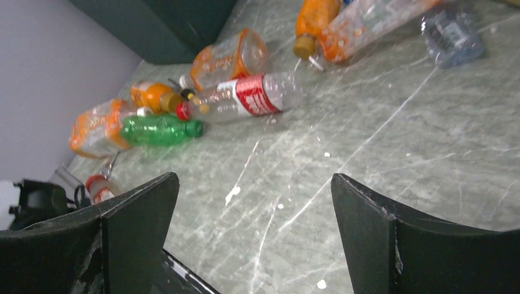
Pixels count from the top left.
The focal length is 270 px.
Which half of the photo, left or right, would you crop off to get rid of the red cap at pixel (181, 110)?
left

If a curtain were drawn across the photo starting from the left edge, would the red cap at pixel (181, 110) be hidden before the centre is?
yes

